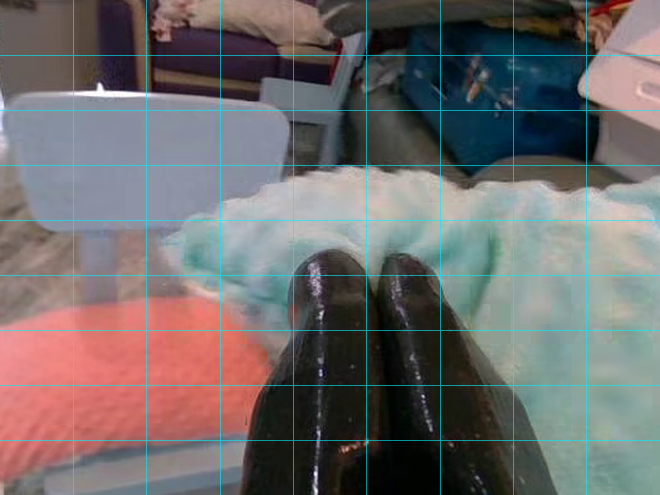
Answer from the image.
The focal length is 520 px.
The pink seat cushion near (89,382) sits 64.0 centimeters from the camera.
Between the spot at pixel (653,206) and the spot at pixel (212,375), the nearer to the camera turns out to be the spot at pixel (653,206).
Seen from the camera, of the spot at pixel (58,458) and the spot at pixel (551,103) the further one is the spot at pixel (551,103).
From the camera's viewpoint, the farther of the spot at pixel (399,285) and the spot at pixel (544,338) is the spot at pixel (544,338).
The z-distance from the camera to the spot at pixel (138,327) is 73.6 centimeters.
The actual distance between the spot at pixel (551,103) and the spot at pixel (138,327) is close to 81.1 centimeters.
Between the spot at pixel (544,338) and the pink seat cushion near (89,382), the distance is 65.2 centimeters.
